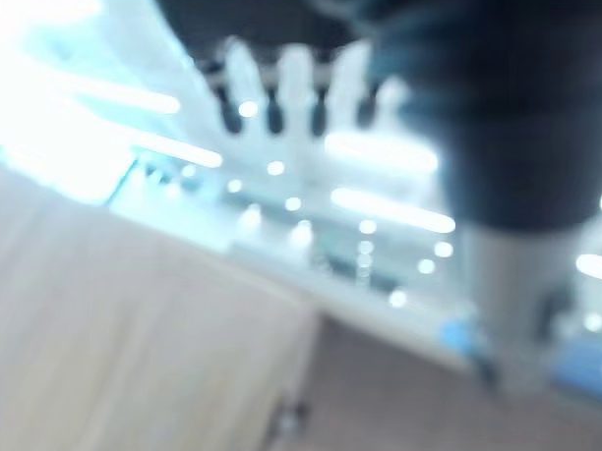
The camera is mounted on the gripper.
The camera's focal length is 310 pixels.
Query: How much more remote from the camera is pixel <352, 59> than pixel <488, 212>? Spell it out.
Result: Fifteen centimetres
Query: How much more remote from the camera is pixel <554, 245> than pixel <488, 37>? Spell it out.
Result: Four centimetres
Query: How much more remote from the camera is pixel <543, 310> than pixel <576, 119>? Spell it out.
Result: Six centimetres
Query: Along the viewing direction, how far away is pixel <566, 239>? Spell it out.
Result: Ten centimetres
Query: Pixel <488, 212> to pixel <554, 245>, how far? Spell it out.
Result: Four centimetres
